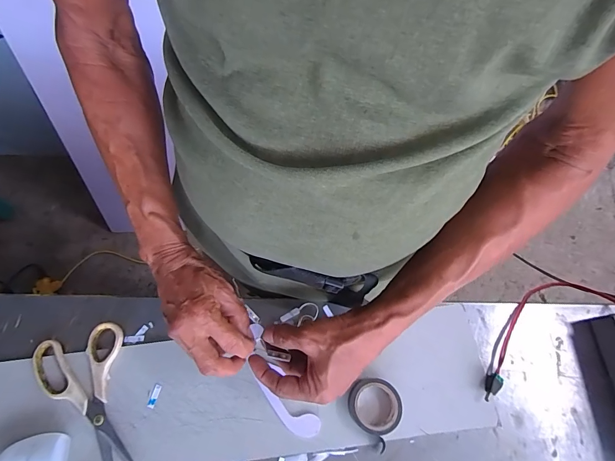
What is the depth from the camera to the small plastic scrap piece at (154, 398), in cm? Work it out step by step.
Opposite edges: (158, 384), (149, 409)
True size across the line of sight ≈ 3.1 cm
Apparent size = √((158 - 149)² + (409 - 384)²) = 27 px
Focal length ≈ 340 px
Distance = focal length · true size / apparent size = 340 · 3.1 / 27 = 39.0 cm
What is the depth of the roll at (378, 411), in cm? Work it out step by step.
Opposite edges: (355, 381), (394, 429)
True size across the line of sight ≈ 7.0 cm
Apparent size = √((394 - 355)² + (429 - 381)²) = 62 px
Distance = focal length · true size / apparent size = 340 · 7.0 / 62 = 38.4 cm
